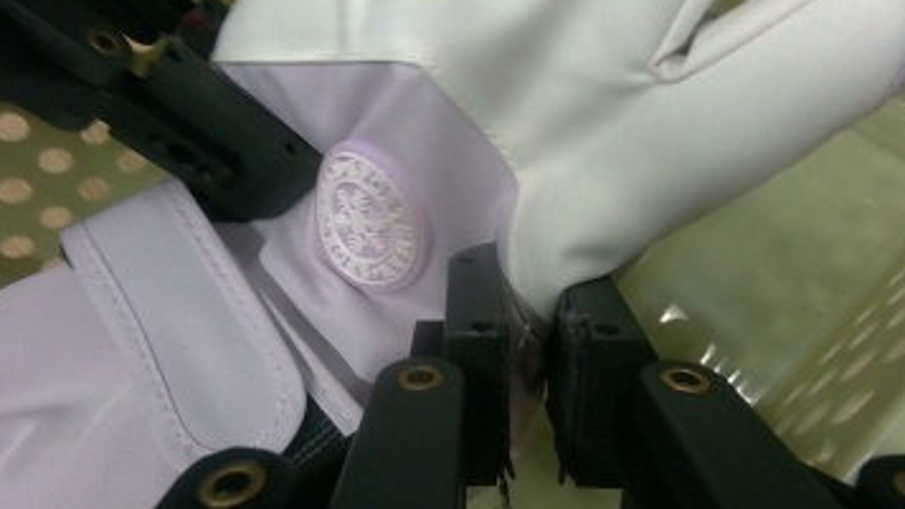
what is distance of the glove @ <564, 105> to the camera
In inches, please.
3 in.
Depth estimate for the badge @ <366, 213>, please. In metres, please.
The badge @ <366, 213> sits about 0.10 m away.
